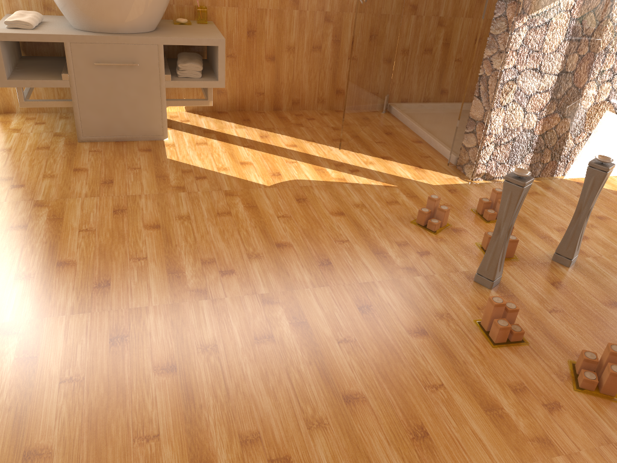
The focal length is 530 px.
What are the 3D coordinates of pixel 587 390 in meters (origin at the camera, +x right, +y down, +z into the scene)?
(0.86, 0.49, 1.65)

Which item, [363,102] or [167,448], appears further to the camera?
[363,102]

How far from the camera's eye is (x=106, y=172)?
266 cm

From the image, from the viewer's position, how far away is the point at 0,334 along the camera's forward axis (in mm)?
1645

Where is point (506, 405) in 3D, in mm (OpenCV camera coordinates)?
(582, 512, 1572)

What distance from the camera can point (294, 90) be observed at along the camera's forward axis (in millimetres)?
3671

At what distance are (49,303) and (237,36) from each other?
7.24ft

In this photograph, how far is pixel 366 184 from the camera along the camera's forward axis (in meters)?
2.79

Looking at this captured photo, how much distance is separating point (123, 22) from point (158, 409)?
81.7 inches

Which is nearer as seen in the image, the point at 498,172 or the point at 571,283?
the point at 571,283

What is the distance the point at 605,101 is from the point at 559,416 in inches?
79.7

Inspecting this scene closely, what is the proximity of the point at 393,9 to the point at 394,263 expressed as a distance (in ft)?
6.32

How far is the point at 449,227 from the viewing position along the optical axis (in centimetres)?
247

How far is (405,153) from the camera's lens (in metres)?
3.22

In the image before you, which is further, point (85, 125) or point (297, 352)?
point (85, 125)

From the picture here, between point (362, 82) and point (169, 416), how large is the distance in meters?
2.31

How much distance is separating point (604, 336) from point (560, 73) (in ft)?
4.76

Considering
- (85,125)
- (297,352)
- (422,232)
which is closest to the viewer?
(297,352)

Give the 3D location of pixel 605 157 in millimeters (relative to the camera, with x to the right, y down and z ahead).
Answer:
(1159, -291, 2086)

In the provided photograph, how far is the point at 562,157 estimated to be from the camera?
3006 mm

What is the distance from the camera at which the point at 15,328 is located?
1.67 m

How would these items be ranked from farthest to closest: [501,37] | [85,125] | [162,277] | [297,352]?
[85,125]
[501,37]
[162,277]
[297,352]

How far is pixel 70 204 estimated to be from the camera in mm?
2358
